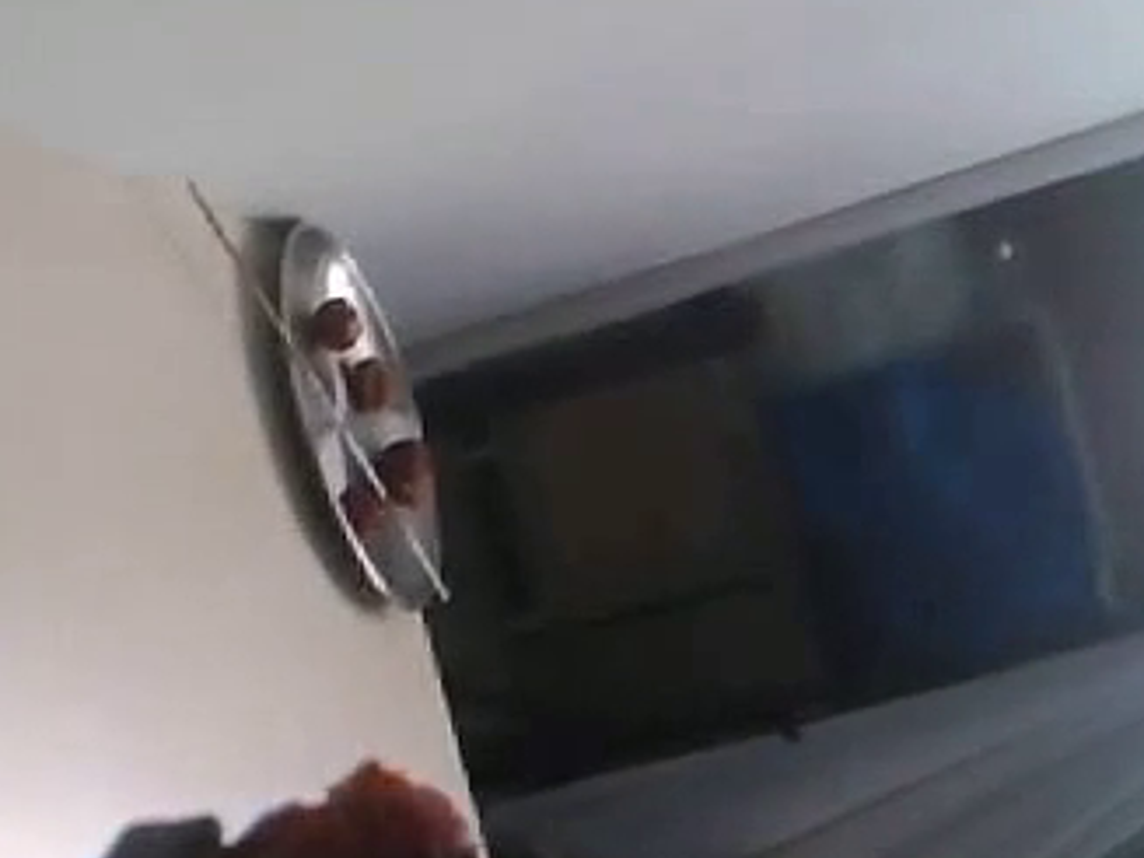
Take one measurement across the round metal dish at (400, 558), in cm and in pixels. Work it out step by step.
Actual span ≈ 20.1 cm
Edges: (301, 225), (416, 607)
Span in the image = √((416 - 301)² + (607 - 225)²) = 399 px
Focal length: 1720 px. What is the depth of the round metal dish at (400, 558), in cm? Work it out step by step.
Depth = focal length × actual span / span in the image = 1720 × 20.1 / 399 = 86.6 cm
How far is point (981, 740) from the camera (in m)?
2.348
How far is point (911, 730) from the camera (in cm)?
237.7
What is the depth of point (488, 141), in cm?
82.1
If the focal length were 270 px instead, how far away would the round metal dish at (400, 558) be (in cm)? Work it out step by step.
Depth = focal length × actual span / span in the image = 270 × 20.1 / 399 = 13.6 cm
